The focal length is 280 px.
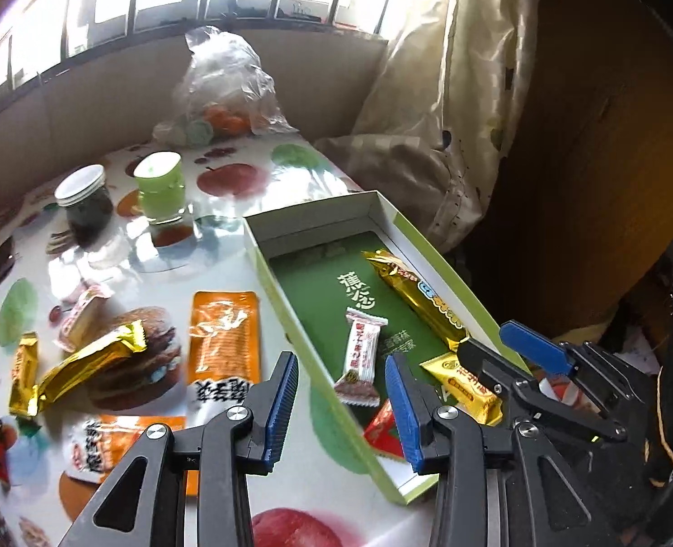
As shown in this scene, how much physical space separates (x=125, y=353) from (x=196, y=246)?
0.12m

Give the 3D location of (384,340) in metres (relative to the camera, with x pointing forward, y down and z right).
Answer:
(0.214, 0.053, 0.038)

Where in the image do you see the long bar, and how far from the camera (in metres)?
[416,294], 0.225 metres

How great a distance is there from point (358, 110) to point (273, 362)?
0.66 meters

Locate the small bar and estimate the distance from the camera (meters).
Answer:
(362, 352), 0.183 meters

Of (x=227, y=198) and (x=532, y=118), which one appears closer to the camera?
(x=227, y=198)

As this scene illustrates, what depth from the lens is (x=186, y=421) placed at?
0.467 feet

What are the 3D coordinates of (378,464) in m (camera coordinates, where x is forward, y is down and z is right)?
(0.125, 0.104, 0.023)

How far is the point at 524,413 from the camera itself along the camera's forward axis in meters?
0.09

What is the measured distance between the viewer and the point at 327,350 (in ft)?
0.66

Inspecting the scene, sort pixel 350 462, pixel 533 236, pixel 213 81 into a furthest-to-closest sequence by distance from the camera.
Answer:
pixel 533 236
pixel 213 81
pixel 350 462

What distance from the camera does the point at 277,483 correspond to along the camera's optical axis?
134 millimetres

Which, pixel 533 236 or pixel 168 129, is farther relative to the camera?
pixel 533 236

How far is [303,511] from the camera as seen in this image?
125mm

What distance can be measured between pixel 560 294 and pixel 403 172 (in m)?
0.62

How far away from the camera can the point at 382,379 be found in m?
0.19

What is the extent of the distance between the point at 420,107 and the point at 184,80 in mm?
520

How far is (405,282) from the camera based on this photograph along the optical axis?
0.23m

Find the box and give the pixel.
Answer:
(260,248)

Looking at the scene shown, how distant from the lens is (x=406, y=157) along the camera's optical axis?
0.55 m
